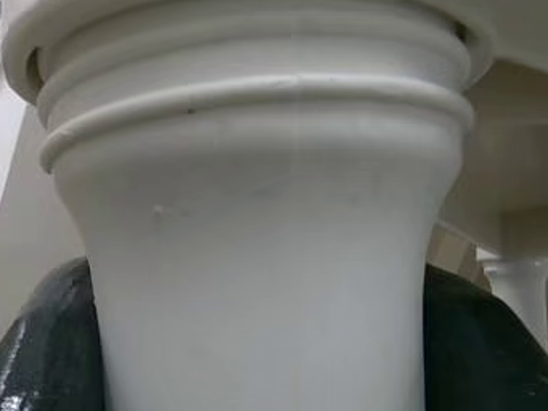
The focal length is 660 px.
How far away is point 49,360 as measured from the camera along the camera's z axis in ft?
0.21

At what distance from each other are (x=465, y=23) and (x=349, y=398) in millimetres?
38

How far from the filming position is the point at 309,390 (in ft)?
0.21

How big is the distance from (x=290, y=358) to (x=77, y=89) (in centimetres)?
3.4

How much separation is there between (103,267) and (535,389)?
1.76 inches

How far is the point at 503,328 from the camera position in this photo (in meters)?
0.07

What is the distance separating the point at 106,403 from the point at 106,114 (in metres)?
0.03

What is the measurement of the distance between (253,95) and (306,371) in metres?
0.03

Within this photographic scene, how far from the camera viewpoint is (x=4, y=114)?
80.3 centimetres

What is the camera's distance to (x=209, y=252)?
6.2cm

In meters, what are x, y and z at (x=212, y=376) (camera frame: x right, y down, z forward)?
(-0.006, 0.017, 0.064)

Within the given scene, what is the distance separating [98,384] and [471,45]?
0.170 ft

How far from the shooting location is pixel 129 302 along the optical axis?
0.07 meters

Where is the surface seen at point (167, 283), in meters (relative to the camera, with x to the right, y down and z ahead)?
(-0.010, 0.008, 0.064)

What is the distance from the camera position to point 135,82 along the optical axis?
0.200ft

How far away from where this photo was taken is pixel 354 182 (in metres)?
0.06

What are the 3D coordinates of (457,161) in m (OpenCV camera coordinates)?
(0.018, -0.004, 0.069)

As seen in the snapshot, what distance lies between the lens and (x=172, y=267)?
0.207ft
